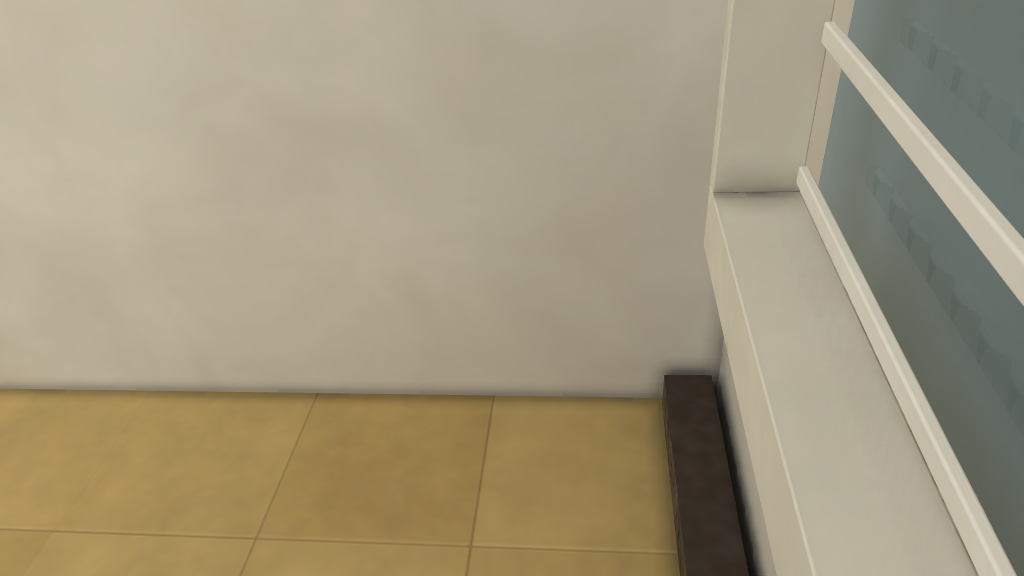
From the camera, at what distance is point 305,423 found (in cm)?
167.6

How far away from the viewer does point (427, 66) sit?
126.3 cm

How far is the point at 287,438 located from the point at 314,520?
24.7cm

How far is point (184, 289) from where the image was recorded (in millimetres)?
1603

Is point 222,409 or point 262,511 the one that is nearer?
point 262,511

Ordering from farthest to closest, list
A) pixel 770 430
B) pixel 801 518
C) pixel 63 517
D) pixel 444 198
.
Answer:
1. pixel 63 517
2. pixel 444 198
3. pixel 770 430
4. pixel 801 518

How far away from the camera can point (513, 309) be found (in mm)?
1556

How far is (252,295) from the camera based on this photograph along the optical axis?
159.6 cm

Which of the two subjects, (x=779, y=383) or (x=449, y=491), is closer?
(x=779, y=383)

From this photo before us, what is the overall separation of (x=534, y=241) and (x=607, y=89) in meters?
0.334

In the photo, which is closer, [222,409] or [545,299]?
[545,299]

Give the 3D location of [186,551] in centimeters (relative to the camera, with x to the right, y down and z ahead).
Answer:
(-62.2, 50.4, 142.0)

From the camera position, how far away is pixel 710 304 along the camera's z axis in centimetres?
150.4

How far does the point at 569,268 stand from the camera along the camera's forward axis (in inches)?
58.36

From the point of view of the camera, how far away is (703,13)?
46.19 inches

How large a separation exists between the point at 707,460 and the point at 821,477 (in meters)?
1.020

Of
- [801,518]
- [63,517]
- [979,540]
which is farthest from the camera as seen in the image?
[63,517]

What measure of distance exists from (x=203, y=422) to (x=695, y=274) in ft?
3.752

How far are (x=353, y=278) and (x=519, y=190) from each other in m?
0.411

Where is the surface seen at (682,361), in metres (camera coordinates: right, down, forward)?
(0.367, 0.158, 1.599)

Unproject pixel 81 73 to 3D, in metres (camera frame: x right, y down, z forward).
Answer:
(-0.769, -0.383, 1.327)

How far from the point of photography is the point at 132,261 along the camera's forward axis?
5.150 feet

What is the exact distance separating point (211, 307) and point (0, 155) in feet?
1.595
